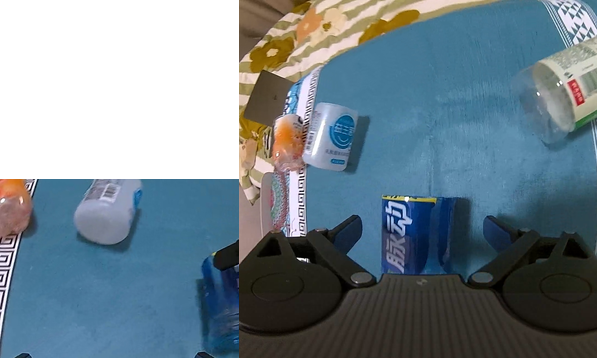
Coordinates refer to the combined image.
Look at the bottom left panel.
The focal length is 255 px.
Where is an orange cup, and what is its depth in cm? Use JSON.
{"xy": [7, 197], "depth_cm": 23.4}
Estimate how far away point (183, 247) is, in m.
0.30
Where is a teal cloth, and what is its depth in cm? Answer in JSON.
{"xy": [104, 300], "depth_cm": 25.7}
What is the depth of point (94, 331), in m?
0.24
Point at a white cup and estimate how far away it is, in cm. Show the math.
Location: (106, 206)
Edge pixels: (83, 197), (135, 214)
Apparent size = sqrt((135 - 83)**2 + (214 - 197)**2) = 55 px
True size ~ 5.6 cm
Distance from the camera = focal length * true size / apparent size = 255 * 5.6 / 55 = 26.0 cm
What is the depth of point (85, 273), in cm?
26.8
